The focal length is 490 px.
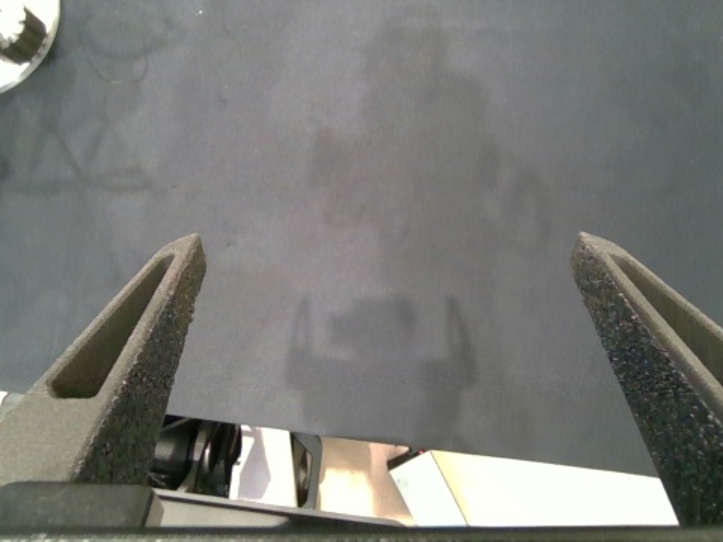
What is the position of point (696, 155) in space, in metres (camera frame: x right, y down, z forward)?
(0.229, -0.079, 0.342)

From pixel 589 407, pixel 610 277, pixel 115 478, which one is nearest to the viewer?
pixel 115 478

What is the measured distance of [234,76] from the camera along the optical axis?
0.345 meters

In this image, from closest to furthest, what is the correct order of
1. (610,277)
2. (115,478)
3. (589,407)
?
(115,478)
(610,277)
(589,407)

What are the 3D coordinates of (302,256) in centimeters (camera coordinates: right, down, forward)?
(-4.2, -1.0, 34.2)

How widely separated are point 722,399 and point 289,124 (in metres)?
0.313

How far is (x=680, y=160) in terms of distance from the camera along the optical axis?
342 mm

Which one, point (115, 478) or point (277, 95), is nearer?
point (115, 478)

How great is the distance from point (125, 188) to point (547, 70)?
1.014ft

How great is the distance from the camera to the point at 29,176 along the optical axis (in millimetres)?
344

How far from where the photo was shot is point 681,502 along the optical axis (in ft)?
0.279

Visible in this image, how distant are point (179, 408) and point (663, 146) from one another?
0.383 m

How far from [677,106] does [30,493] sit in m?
0.408

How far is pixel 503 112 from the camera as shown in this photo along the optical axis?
343mm

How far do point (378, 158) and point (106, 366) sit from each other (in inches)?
11.00

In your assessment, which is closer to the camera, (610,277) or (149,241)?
(610,277)

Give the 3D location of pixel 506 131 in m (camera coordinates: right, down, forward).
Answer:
(0.100, -0.097, 0.343)

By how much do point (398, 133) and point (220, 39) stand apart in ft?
0.474

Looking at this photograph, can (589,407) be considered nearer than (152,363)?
No

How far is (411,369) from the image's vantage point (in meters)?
0.340

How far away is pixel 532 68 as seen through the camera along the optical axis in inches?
13.54

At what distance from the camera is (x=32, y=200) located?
344mm

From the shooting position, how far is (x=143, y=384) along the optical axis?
3.37 inches
